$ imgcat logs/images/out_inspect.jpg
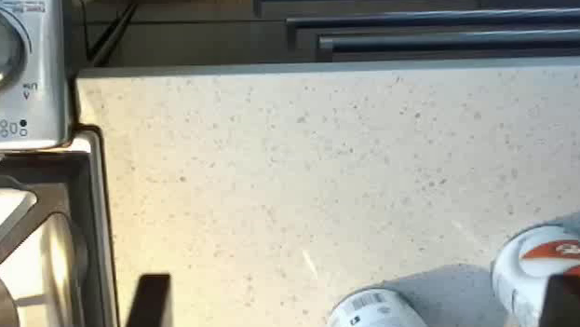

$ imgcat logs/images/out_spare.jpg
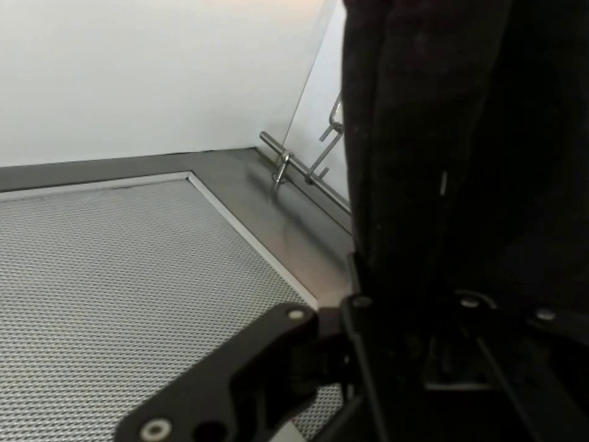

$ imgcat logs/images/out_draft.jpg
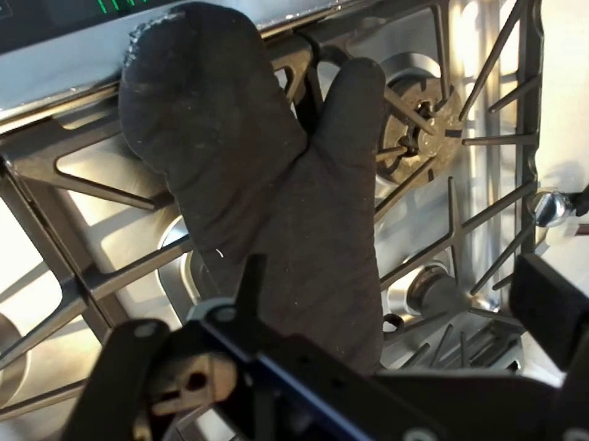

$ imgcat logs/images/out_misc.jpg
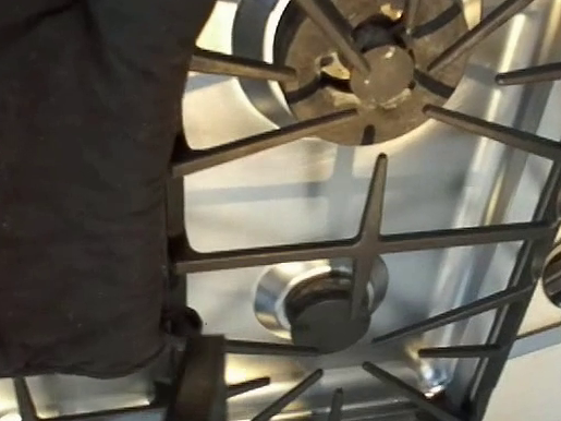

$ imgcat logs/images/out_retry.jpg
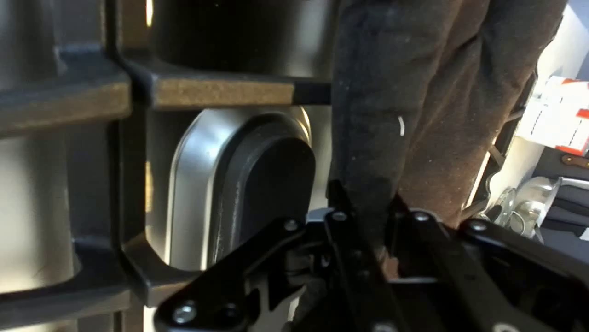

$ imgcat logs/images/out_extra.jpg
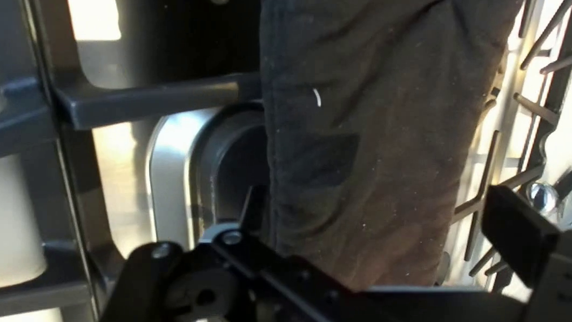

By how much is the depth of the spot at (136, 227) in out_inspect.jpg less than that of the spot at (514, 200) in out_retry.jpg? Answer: 41 cm
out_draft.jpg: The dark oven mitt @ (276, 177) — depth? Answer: 32 cm
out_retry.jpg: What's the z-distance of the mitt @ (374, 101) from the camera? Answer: 13 cm
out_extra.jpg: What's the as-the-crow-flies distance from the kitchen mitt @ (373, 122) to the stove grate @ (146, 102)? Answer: 10 cm
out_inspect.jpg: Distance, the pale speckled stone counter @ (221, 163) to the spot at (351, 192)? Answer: 9 cm
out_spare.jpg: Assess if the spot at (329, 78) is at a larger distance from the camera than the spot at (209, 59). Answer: yes
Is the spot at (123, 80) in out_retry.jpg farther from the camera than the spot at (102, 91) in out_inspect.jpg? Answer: no
